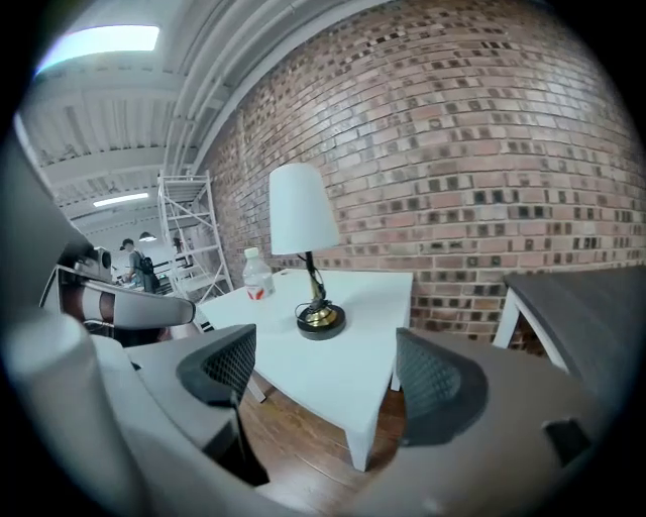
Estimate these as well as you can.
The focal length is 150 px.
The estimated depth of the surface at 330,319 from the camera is 355 mm.
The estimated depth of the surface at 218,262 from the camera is 1938 mm.
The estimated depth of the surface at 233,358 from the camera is 61 mm.
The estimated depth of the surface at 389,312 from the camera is 381 mm.
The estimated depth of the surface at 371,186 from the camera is 610 mm.
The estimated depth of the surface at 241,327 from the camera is 77 mm.
